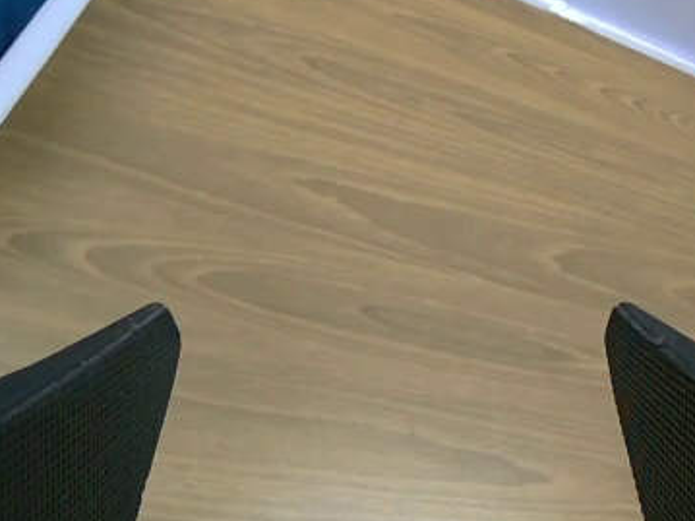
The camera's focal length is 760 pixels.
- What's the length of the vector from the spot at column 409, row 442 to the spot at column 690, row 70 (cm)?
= 46.9
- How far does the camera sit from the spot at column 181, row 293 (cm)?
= 41.0
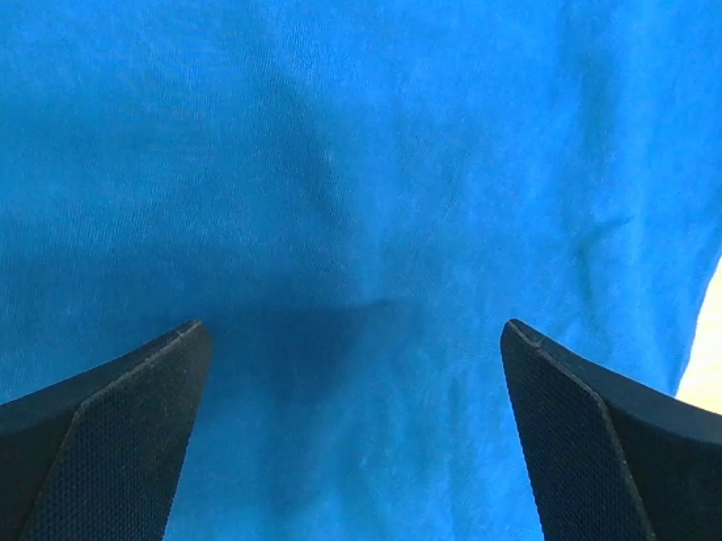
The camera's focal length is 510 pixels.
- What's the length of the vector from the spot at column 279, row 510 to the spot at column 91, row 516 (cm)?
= 9.7
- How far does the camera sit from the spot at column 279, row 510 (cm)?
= 17.6
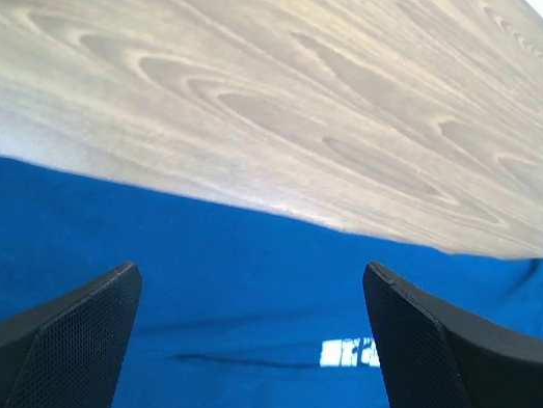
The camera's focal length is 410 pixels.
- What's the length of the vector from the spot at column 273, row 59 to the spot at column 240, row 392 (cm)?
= 24.6
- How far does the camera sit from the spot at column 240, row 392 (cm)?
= 27.6
